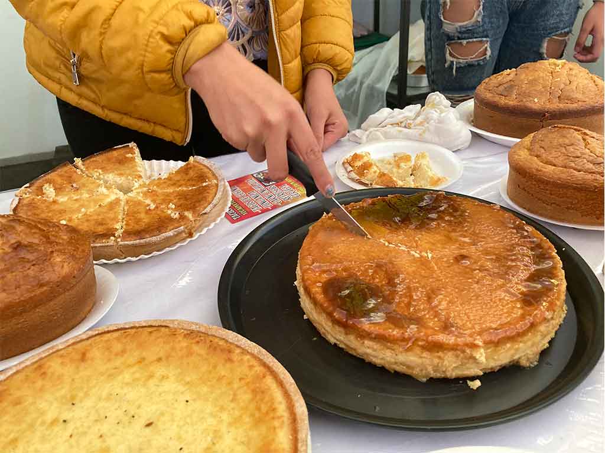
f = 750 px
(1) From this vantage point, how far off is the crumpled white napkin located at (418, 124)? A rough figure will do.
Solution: 113 cm
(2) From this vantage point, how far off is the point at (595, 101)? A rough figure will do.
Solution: 109 cm
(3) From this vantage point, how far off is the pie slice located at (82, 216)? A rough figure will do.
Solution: 91 cm
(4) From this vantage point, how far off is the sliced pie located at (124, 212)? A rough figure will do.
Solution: 93 cm
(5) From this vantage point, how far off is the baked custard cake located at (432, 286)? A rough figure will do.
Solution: 74 cm
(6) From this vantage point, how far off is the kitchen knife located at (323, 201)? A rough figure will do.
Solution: 84 cm
